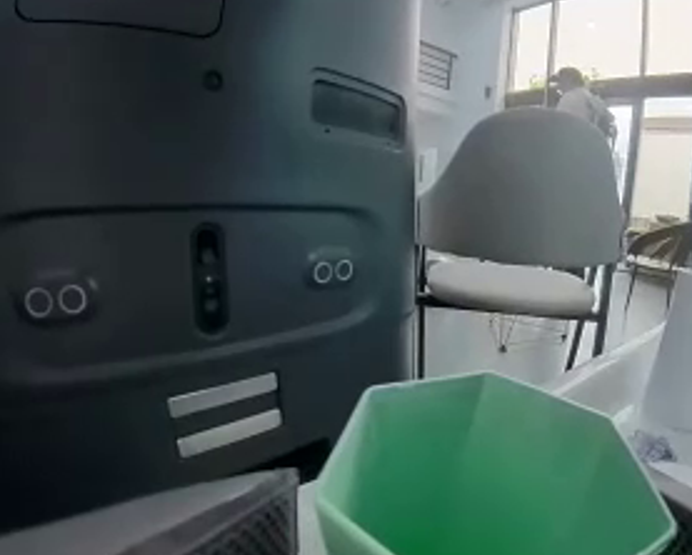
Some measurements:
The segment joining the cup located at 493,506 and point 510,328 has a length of 177.0 centimetres.
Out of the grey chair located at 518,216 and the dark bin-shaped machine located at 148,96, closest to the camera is the dark bin-shaped machine.
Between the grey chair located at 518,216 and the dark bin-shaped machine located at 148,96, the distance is 55.2 centimetres.
